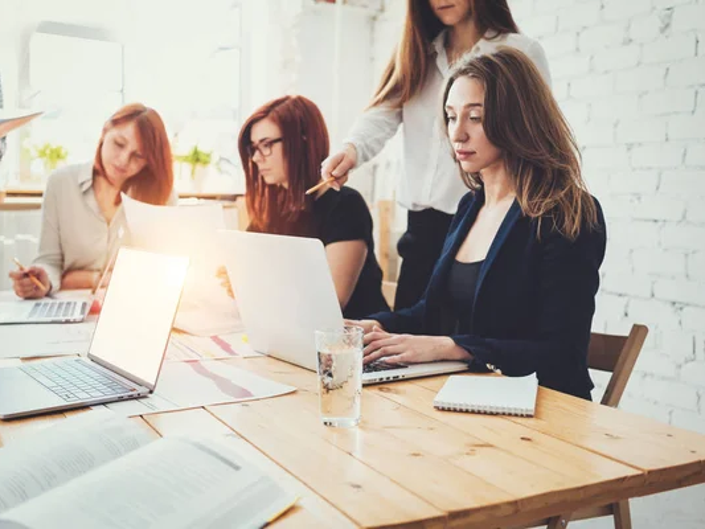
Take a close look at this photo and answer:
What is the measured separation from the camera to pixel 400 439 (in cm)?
87

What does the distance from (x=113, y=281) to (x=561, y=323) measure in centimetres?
78

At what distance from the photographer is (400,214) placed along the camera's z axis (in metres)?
3.64

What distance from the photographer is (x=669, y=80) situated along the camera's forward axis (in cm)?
243

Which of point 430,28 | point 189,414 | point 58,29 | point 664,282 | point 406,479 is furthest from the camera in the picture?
point 58,29

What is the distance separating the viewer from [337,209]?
195 cm

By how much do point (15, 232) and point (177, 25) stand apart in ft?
3.96

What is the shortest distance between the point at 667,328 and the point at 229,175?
2132mm

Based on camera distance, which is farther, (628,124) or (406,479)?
(628,124)

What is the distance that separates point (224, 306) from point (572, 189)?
803mm

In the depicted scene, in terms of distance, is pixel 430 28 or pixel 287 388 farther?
pixel 430 28

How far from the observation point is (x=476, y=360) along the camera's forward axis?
121 cm

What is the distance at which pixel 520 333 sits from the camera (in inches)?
54.3

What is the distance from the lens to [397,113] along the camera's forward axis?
6.82 ft

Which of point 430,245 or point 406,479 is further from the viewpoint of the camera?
point 430,245

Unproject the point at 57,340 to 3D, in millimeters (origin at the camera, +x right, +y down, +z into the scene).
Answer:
(-572, 147, 1435)

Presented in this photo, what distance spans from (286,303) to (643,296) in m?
1.73

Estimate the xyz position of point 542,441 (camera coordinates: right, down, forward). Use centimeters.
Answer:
(22, 21, 87)

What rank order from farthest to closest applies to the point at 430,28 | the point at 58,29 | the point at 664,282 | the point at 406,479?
the point at 58,29 → the point at 664,282 → the point at 430,28 → the point at 406,479

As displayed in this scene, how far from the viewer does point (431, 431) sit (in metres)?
0.90

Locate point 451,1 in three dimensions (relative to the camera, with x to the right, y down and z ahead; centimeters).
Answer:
(25, -65, 185)

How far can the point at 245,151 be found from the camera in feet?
6.79

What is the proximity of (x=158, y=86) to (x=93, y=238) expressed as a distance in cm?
136
